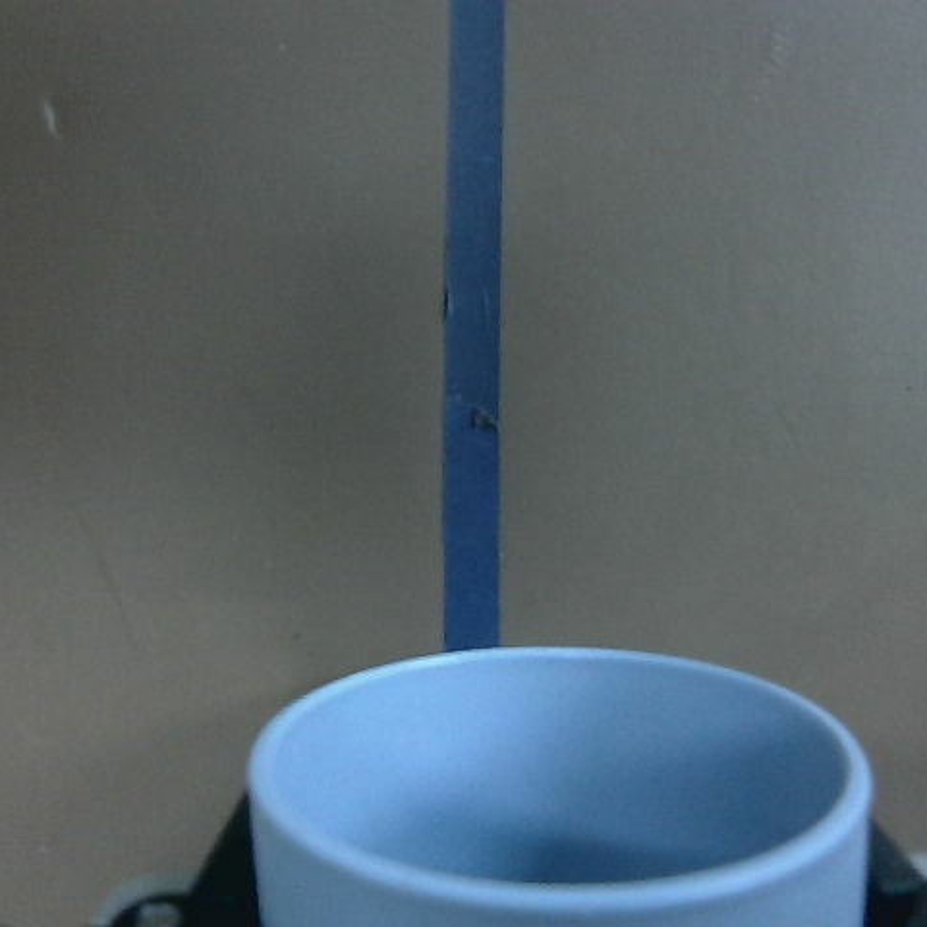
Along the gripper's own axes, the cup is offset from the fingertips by 0 cm left, 0 cm up and 1 cm back.
